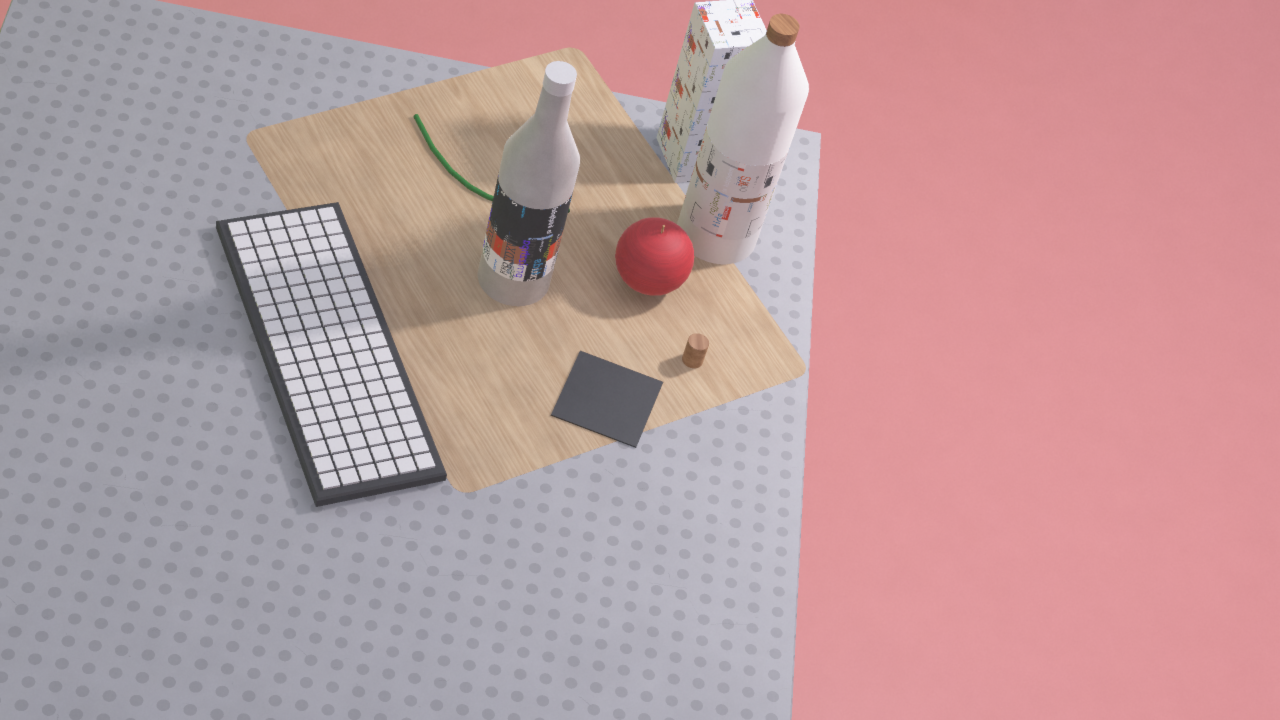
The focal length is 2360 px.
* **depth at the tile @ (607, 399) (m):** 2.37
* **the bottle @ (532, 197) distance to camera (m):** 2.30
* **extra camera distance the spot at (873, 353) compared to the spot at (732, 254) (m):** 1.03
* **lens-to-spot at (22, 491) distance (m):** 2.17
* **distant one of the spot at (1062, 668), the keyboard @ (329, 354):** spot at (1062, 668)
